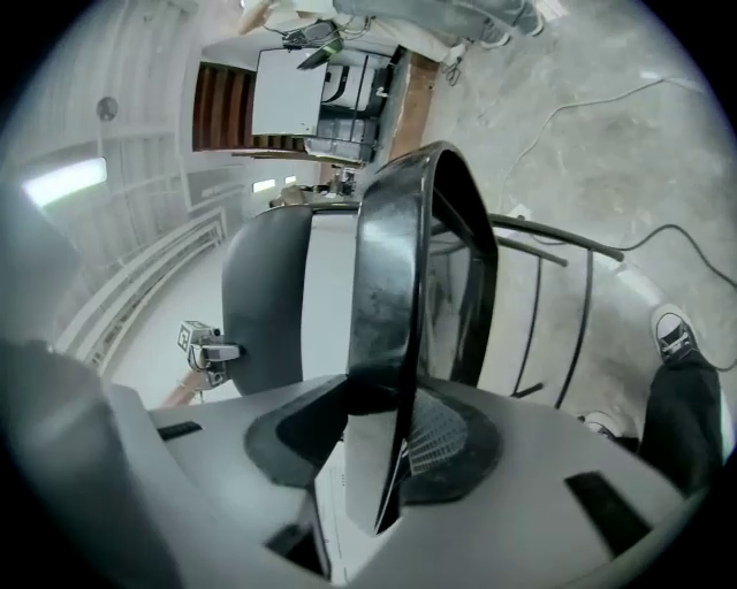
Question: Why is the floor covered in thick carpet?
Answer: It isn't carpeted; it's bare, concrete-like flooring.

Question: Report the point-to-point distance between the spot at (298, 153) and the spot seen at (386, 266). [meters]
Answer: 4.04

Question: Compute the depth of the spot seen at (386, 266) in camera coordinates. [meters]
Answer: 0.10

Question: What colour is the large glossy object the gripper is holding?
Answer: The glossy object is black.

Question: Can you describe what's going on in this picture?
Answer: A fisheye camera looks out over a pale gripper closing around part of a shiny, frame-like object in a workshop-like room. The view is turned sideways, with a ceiling light on the left and the floor on the right. Parts of people are visible near the edges, and cables run across the floor.

